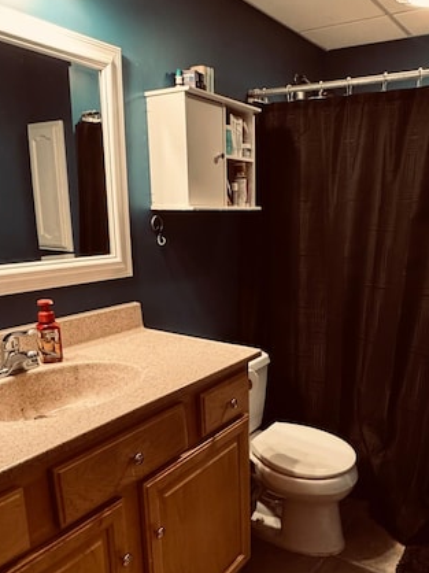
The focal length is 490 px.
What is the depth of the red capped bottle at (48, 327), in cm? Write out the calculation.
Opposite edges: (46, 298), (51, 363)
Actual size ≈ 19.6 cm
Size in the image = √((51 - 46)² + (363 - 298)²) = 65 px
Depth = focal length · actual size / size in the image = 490 · 19.6 / 65 = 147.8 cm
